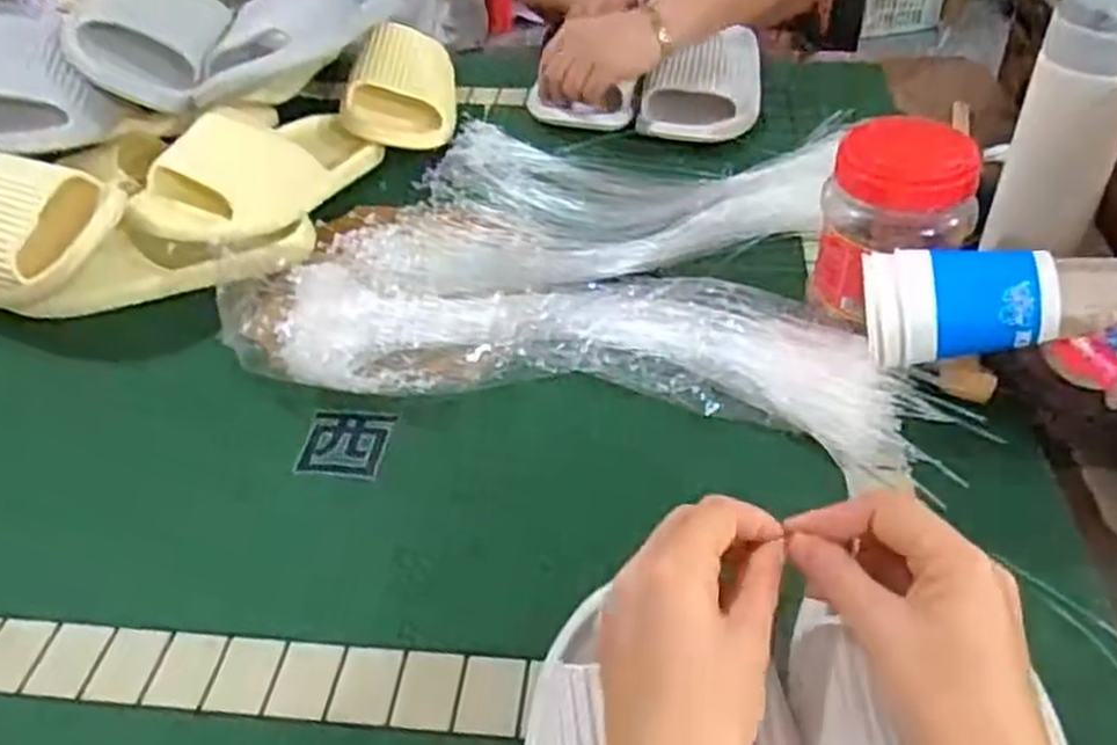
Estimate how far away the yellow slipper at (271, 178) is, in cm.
72.7
